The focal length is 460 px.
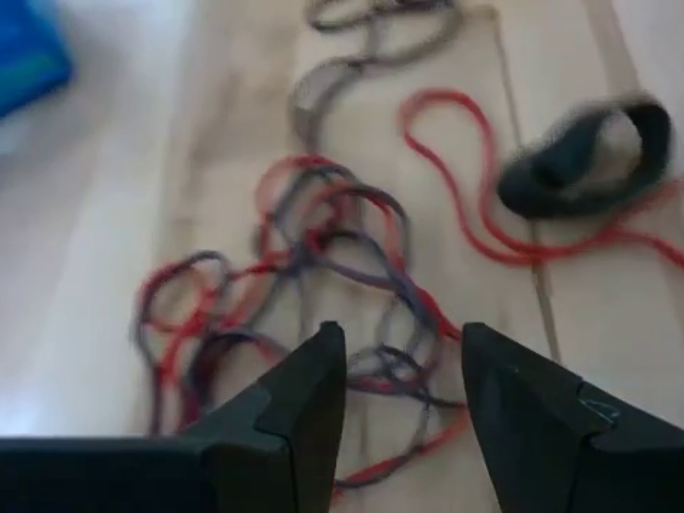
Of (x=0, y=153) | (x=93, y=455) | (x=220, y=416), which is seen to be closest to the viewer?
(x=93, y=455)

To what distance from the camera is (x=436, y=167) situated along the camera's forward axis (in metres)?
0.162

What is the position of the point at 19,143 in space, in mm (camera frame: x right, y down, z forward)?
(-150, -53, 221)

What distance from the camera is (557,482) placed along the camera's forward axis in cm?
6.2

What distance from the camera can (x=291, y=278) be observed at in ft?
0.506

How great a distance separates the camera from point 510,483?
7.8 centimetres

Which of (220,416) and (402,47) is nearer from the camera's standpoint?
(220,416)

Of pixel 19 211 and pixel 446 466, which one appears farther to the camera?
pixel 19 211

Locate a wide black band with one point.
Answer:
(587,150)

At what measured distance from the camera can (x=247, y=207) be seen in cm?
17.4

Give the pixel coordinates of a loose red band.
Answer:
(614, 227)

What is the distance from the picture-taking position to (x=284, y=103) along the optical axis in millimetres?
194

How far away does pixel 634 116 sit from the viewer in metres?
0.139

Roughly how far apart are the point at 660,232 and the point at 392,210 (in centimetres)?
8.3

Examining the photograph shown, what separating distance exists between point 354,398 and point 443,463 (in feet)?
0.099

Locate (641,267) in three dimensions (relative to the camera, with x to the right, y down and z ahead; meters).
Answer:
(0.088, 0.003, 0.131)

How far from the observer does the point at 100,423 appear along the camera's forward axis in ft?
0.487

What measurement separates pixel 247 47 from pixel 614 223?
0.172 metres

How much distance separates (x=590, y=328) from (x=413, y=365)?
0.168ft
